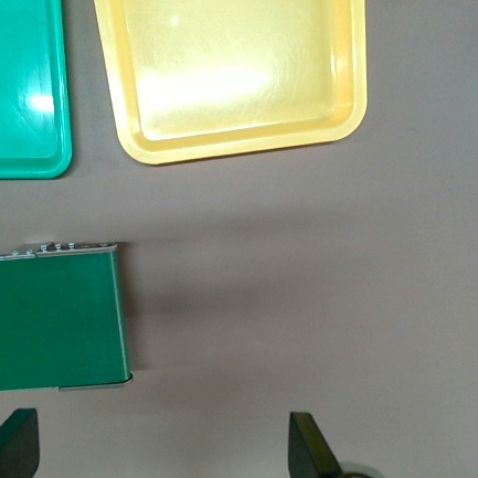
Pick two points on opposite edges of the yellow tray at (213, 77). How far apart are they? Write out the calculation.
Actual span ≈ 26.7 cm
Opposite edges: (109, 82), (365, 82)
Span in pixels = 365 - 109 = 256 px
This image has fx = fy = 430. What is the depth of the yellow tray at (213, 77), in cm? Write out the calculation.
Distance from the camera = focal length × actual span / span in pixels = 430 × 26.7 / 256 = 44.8 cm
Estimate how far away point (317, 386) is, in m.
0.565
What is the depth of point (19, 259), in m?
0.437
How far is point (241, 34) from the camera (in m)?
0.450
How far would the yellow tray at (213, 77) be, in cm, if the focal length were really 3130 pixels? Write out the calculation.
Distance from the camera = focal length × actual span / span in pixels = 3130 × 26.7 / 256 = 326.4 cm
